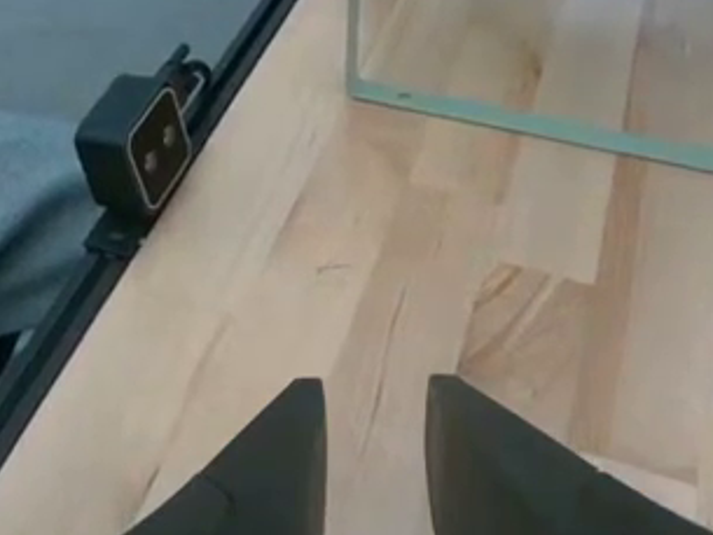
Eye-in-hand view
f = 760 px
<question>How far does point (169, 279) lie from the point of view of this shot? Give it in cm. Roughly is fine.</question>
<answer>It's 33cm away.</answer>
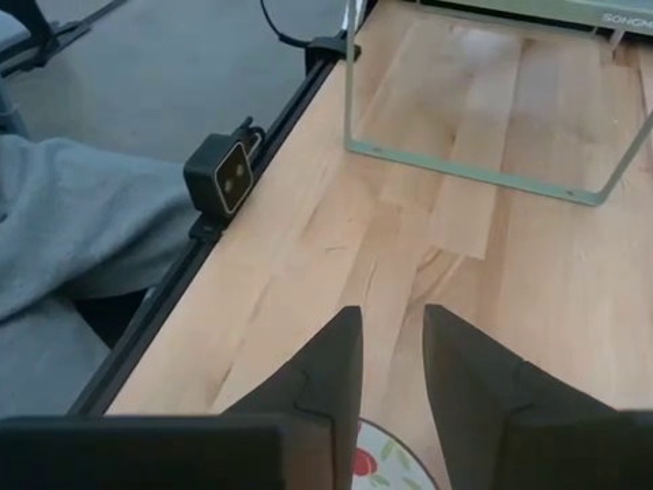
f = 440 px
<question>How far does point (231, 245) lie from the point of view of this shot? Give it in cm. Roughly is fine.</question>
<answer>It's 34cm away.</answer>
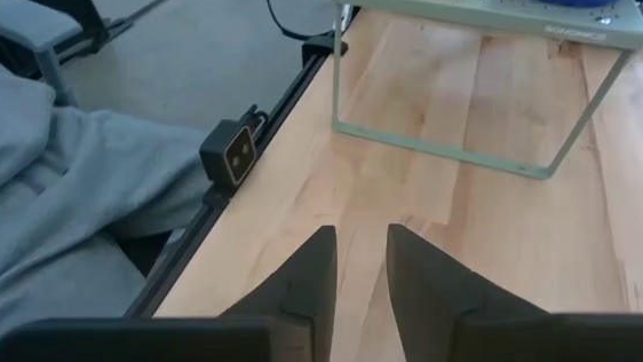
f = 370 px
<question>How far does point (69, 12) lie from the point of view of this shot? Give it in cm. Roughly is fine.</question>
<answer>It's 213cm away.</answer>
